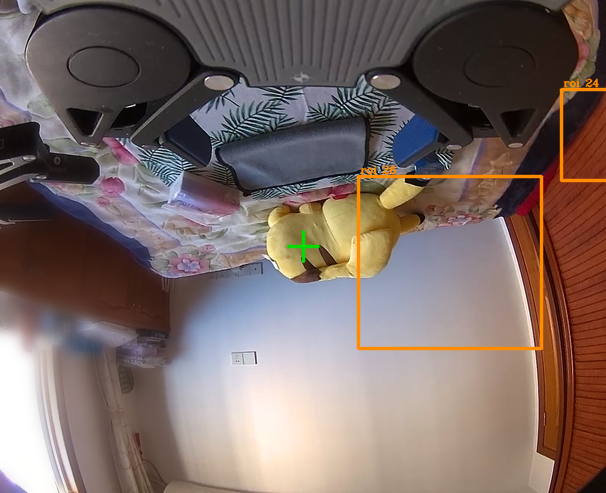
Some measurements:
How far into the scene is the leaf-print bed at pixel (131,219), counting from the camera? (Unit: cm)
75.7 centimeters
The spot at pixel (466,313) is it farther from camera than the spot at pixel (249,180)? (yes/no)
yes
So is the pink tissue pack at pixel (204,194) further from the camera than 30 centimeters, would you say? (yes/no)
yes
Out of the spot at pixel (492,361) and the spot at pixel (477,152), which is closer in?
the spot at pixel (477,152)
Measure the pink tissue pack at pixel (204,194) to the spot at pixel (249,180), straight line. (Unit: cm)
10.6 centimeters
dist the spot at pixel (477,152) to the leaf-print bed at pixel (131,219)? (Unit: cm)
97.8 centimeters
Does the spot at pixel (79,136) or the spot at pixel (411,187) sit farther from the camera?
the spot at pixel (411,187)
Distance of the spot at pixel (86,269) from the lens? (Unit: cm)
115.2 centimeters
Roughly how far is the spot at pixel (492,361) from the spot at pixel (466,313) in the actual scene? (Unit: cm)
37.9 centimeters
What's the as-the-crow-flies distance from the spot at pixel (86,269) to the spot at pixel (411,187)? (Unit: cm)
150.4 centimeters
